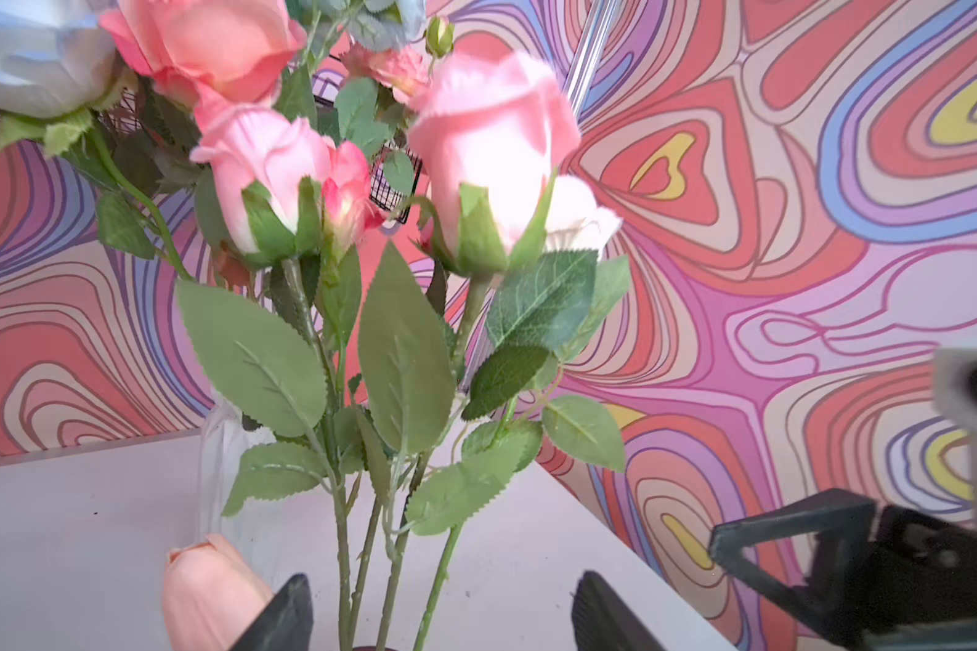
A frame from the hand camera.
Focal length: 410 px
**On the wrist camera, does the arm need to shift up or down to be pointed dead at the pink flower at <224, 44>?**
It's up.

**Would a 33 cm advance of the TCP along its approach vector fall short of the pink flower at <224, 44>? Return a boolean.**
false

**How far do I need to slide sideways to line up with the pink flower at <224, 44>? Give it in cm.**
Best guess: 9.1 cm to the left.

